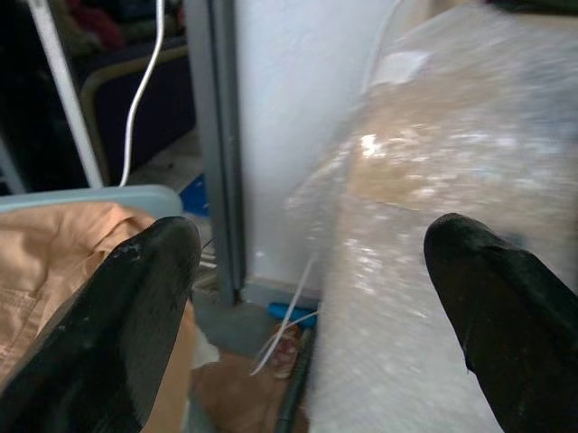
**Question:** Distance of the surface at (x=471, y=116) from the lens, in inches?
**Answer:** 7.2 in

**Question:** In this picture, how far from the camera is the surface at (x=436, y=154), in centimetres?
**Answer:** 18.8 cm

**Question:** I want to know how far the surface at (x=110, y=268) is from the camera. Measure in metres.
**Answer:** 0.069 m

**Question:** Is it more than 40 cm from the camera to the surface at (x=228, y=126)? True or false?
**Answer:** true

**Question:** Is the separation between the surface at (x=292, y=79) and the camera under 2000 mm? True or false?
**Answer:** true

